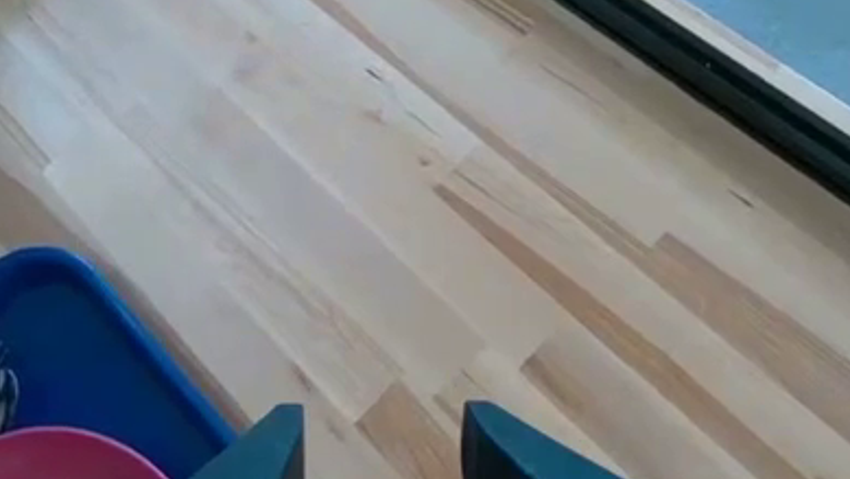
Prompt: Left or right: where is the black frame rail at [798, 134] relative to the jaws?
Response: Hmm, right.

Prompt: how far is the black frame rail at [798, 134] in front of gripper along the direction its pointing
Answer in mm.
Response: That'd be 295 mm.

Prompt: What is the up/down distance the TCP must travel in the tool frame to align with the black frame rail at [798, 134]? Answer in mm.
Response: Moving 10 mm up aligns it.

